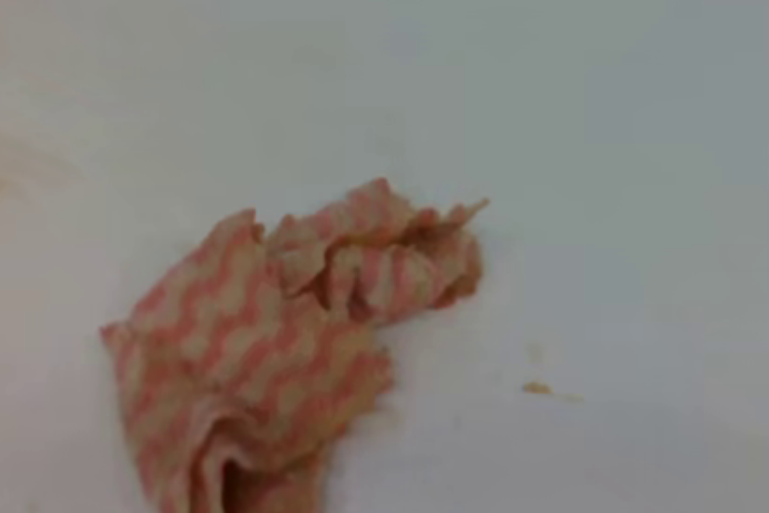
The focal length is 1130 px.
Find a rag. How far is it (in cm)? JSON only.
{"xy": [269, 368], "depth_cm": 34.6}
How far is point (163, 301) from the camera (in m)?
0.363
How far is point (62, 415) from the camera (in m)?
0.352
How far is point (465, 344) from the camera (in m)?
0.375
